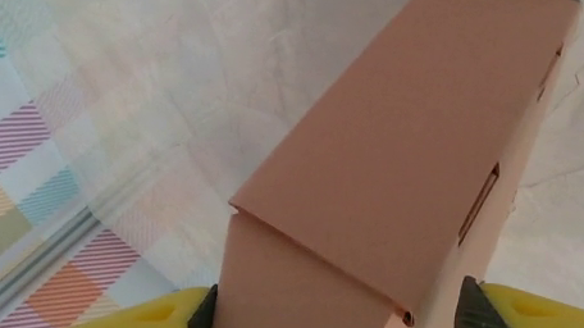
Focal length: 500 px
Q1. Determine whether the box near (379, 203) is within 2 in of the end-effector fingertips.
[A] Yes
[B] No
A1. A

